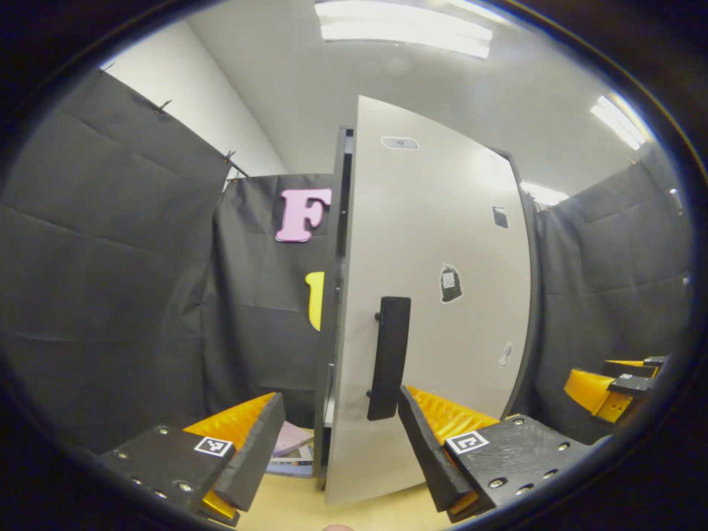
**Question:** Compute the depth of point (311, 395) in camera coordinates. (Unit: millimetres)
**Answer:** 854 mm.

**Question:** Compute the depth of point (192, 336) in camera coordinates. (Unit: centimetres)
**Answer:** 79.7 cm.

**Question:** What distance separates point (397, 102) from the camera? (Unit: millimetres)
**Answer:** 1678 mm.

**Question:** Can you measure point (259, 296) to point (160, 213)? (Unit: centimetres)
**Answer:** 61.3 cm.

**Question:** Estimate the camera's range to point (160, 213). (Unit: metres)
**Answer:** 0.704 m.

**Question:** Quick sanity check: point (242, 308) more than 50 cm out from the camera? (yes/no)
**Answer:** Yes.

